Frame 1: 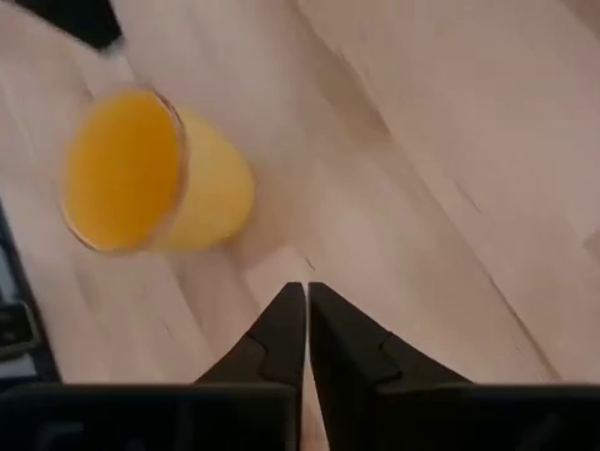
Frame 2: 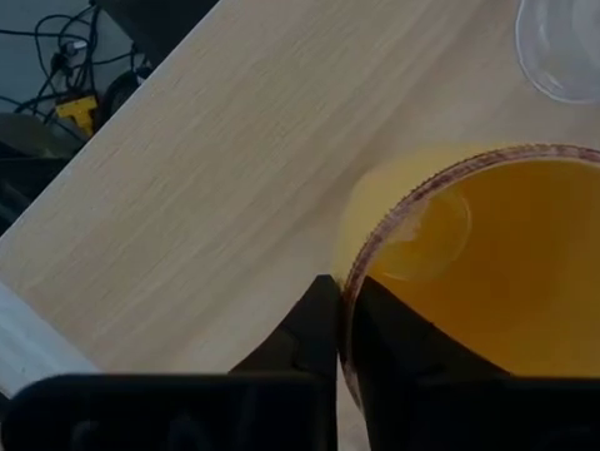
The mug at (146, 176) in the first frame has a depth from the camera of 9.1 inches.
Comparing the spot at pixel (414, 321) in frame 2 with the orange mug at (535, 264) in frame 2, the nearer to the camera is the spot at pixel (414, 321) in frame 2.
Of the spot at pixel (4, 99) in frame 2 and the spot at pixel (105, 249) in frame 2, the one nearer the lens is the spot at pixel (105, 249) in frame 2.
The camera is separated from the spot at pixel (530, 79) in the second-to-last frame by 9.2 inches.
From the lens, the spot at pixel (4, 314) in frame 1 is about 12.6 inches away.
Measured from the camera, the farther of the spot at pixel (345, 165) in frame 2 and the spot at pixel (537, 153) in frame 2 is the spot at pixel (345, 165) in frame 2.
